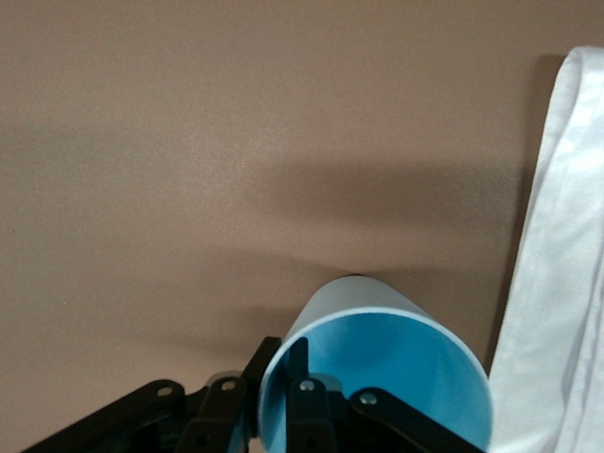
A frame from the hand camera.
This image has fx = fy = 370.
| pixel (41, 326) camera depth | 210 millimeters |
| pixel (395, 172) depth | 186 millimeters |
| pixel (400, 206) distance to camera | 188 millimeters |
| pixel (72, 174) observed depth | 196 millimeters |
